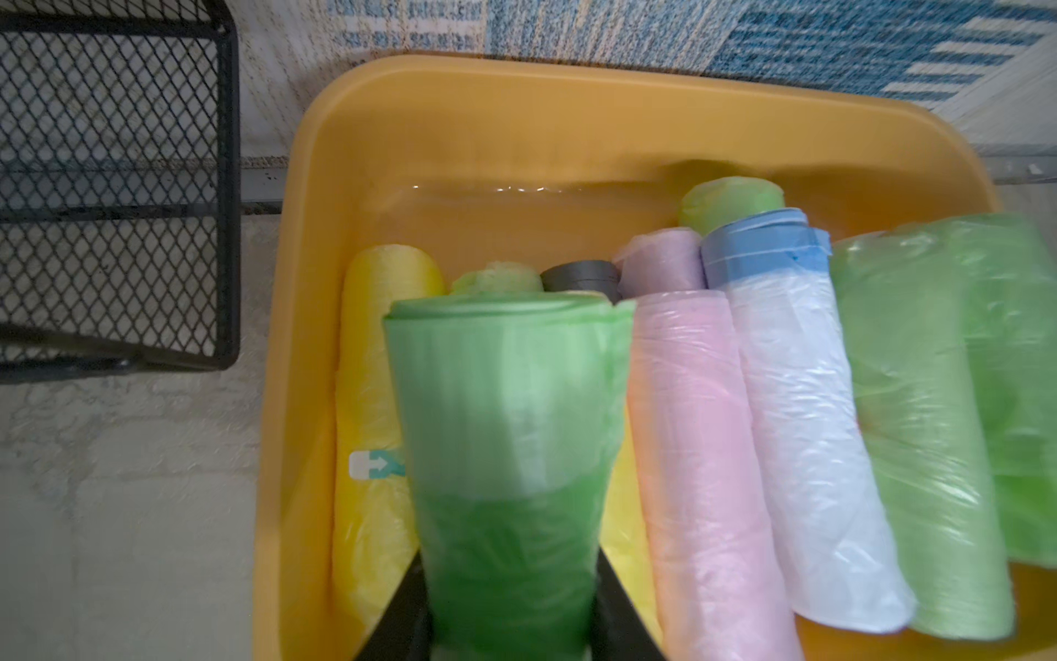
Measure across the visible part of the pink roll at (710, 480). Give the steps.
True span: about 4.3 cm
Edge pixels: (641, 495), (759, 470)
Span in the image = sqrt((759 - 641)^2 + (495 - 470)^2) = 121 px
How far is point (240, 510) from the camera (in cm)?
17.5
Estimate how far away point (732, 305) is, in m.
0.15
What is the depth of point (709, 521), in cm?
11.9
